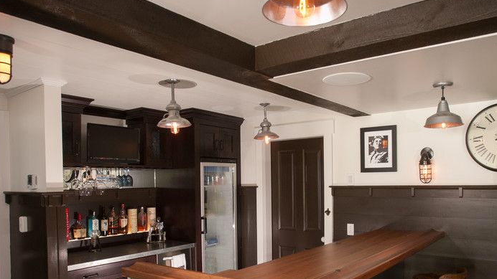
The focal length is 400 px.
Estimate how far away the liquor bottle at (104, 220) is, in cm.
409.0
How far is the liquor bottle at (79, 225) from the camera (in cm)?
386.5
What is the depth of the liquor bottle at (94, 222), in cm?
398.0
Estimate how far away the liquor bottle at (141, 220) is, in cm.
447.3
